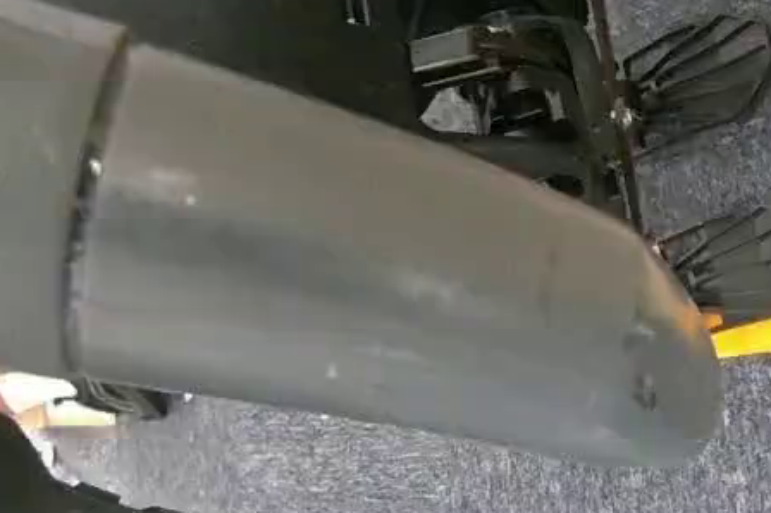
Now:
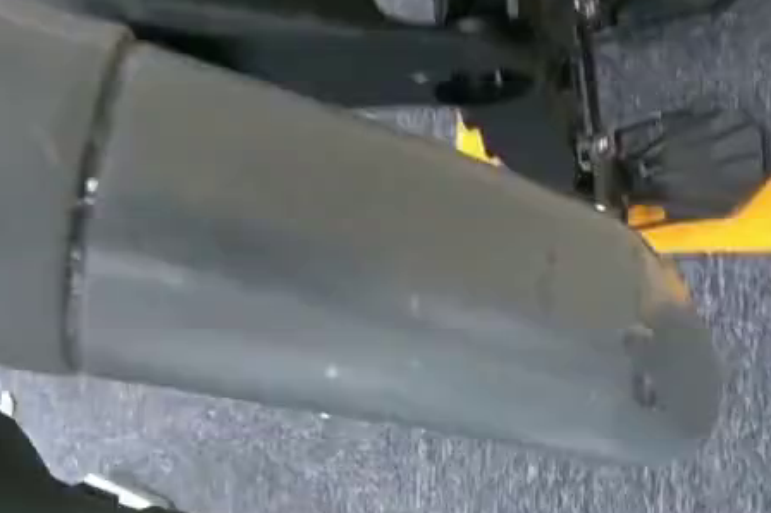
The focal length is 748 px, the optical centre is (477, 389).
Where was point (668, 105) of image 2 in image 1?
[708, 214]
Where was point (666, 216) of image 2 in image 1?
[723, 320]
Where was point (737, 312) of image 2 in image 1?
out of view
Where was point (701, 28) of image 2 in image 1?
[729, 136]
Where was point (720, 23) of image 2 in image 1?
[748, 129]
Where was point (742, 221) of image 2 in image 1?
out of view
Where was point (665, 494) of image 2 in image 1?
out of view
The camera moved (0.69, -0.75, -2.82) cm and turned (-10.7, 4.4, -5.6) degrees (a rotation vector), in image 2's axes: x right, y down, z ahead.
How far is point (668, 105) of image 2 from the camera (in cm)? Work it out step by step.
Same point in image 1: (708, 214)
Lens distortion: small
With the camera's turn undone = (708, 214) rotated by (10.7, -4.4, 5.6) degrees = (682, 86)
Shift in y = 86 − 105 = -19 px
Pixels from centre = 86 − 389 = -303 px
Depth = (focal length × move down − pixels from centre × move ahead) ÷ shift = (748 × (-0.75) − (-303) × (-2.82)) ÷ (-19) = (-561 − 854.46) ÷ (-19) = -1415.46 ÷ (-19) = 74.5 cm
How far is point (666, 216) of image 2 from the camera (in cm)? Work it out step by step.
Same point in image 1: (723, 320)
Lens distortion: small
With the camera's turn undone = (723, 320) rotated by (10.7, -4.4, 5.6) degrees = (680, 201)
Shift in y = 201 − 216 = -15 px
Pixels from centre = 201 − 389 = -188 px
Depth = (focal length × move down − pixels from centre × move ahead) ÷ shift = (748 × (-0.75) − (-188) × (-2.82)) ÷ (-15) = (-561 − 530.16) ÷ (-15) = -1091.16 ÷ (-15) = 72.7 cm
